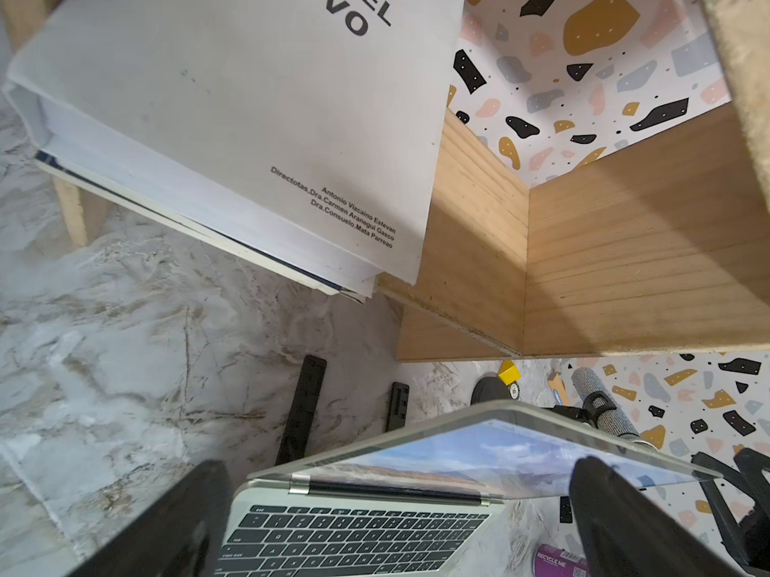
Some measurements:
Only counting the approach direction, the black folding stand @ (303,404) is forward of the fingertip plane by 245 millimeters.
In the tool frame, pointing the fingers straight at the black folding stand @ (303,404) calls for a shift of 119 millimeters to the left and 220 millimeters down.
